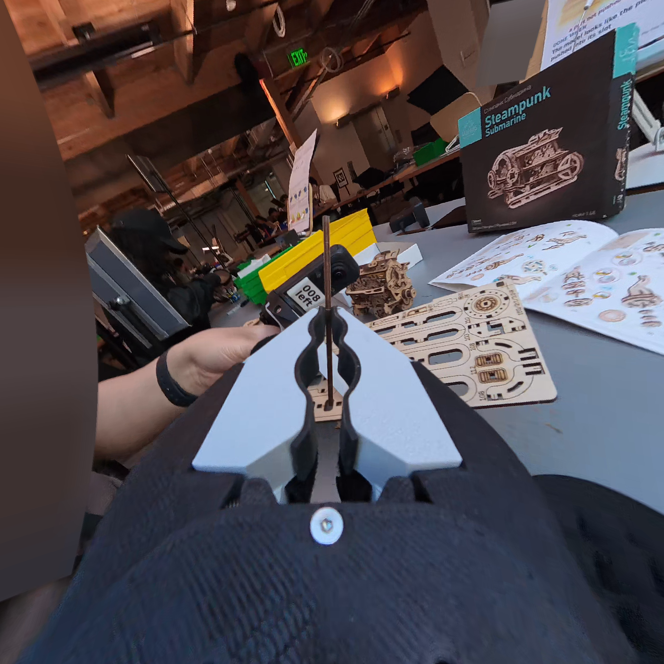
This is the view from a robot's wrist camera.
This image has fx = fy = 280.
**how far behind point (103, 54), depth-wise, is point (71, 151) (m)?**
approximately 1.05 m

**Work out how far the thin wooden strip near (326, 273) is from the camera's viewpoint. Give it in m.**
approximately 0.15 m

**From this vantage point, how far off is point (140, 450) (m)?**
approximately 0.34 m

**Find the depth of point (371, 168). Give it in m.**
approximately 2.38 m

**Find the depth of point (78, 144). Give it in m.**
approximately 3.82 m

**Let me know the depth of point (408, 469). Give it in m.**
approximately 0.06 m

